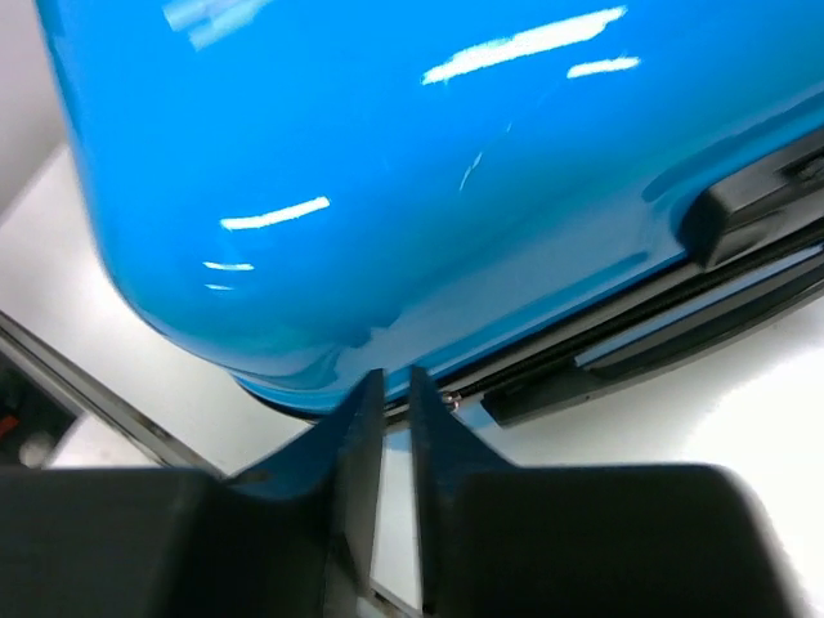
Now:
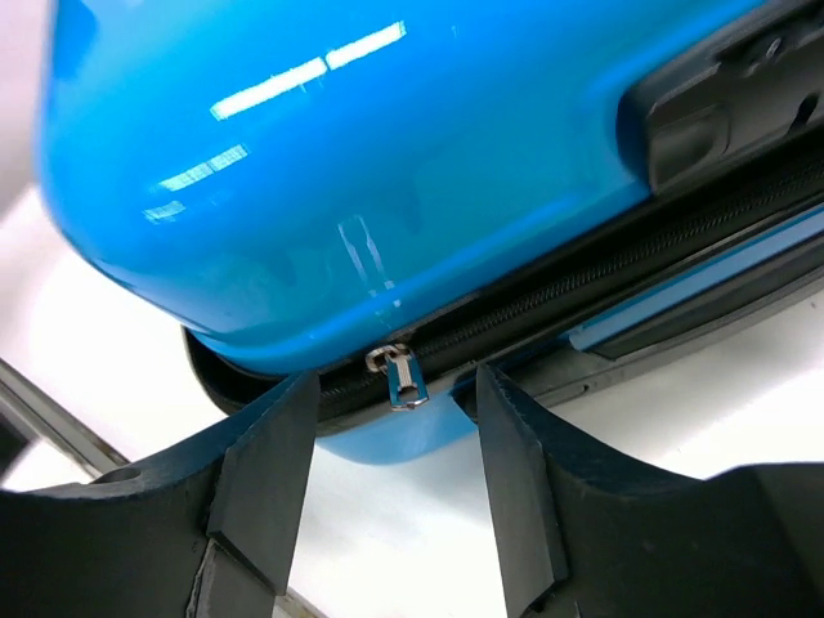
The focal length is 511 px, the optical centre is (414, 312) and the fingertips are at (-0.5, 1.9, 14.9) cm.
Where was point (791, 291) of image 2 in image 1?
[752, 325]
